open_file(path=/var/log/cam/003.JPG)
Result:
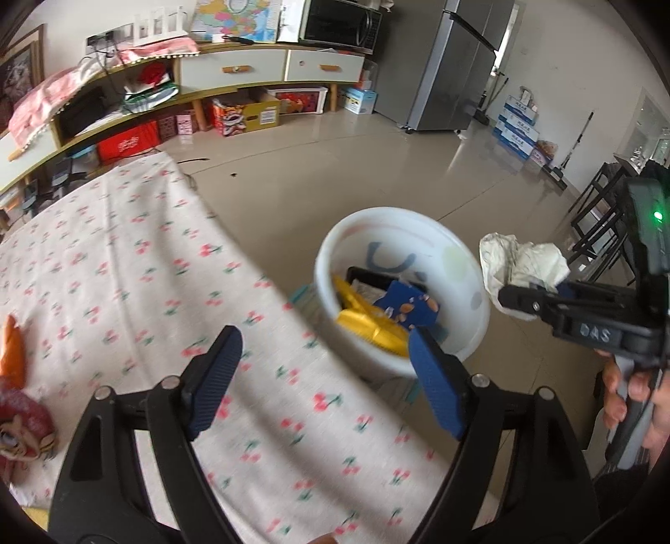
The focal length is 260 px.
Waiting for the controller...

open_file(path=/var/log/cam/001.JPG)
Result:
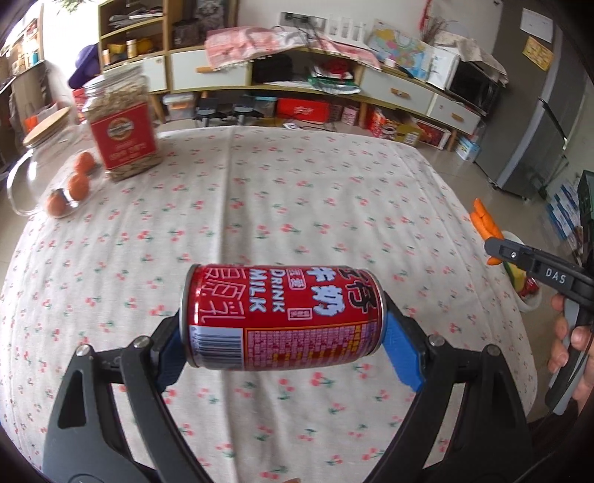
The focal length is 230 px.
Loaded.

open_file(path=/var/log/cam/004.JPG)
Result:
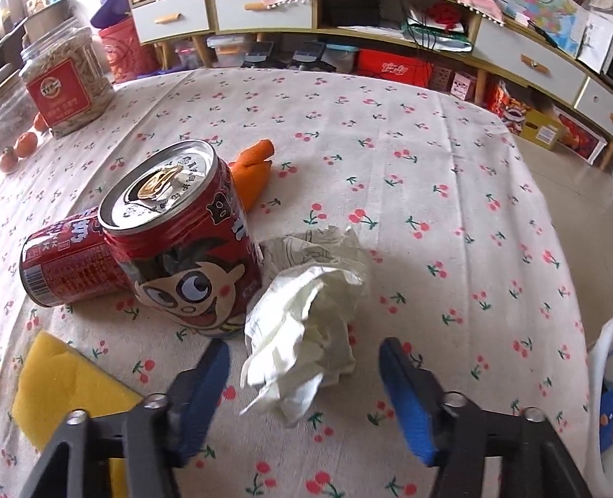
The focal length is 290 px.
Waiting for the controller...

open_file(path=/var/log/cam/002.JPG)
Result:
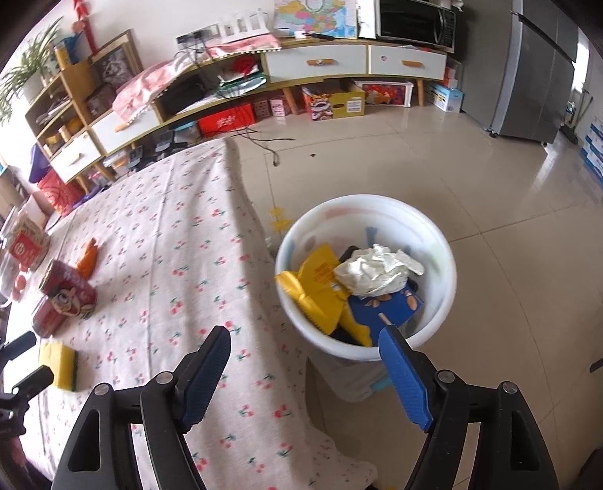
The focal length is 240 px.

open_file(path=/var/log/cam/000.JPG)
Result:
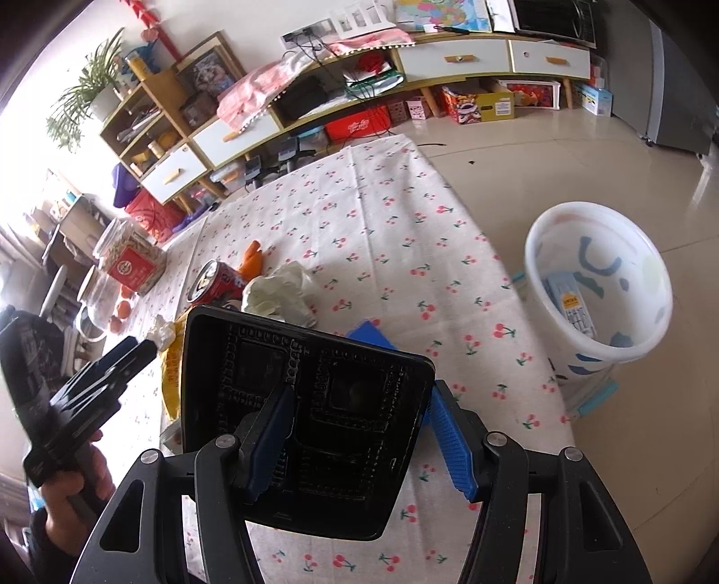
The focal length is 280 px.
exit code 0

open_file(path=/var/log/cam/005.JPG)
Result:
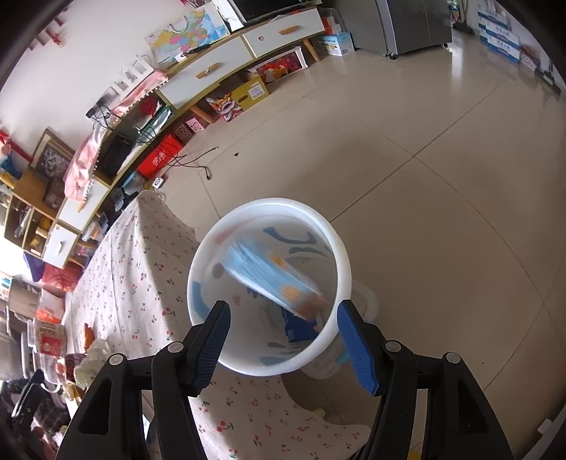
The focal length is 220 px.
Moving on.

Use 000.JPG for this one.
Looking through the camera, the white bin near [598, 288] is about 12in away.
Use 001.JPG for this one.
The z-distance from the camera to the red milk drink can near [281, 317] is 3in.
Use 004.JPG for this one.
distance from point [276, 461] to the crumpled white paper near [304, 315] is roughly 3in
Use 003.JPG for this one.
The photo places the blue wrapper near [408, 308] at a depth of 11in.
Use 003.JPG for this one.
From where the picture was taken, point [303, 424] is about 5in away.
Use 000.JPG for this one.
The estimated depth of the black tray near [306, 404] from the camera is 5in.
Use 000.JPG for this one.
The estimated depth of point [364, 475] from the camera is 5in.
